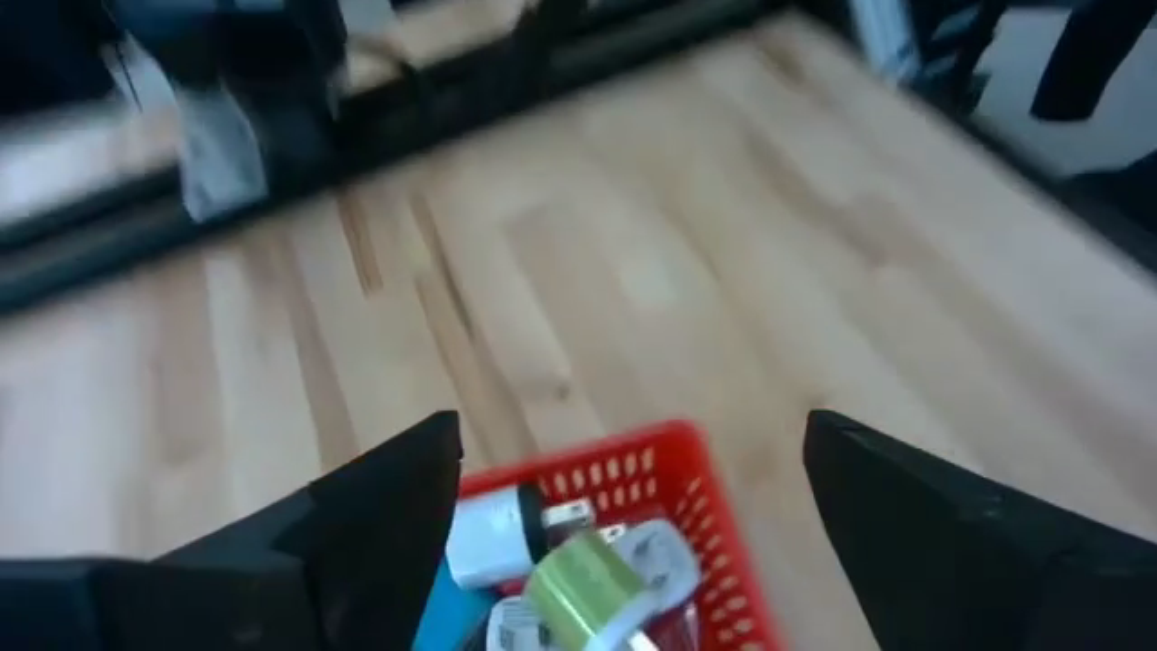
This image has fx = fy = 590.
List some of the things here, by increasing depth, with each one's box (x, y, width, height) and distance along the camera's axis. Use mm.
green cylindrical container: [524, 530, 136, 121], 177 mm
blue plastic object: [412, 559, 85, 92], 198 mm
red plastic basket: [461, 421, 320, 230], 217 mm

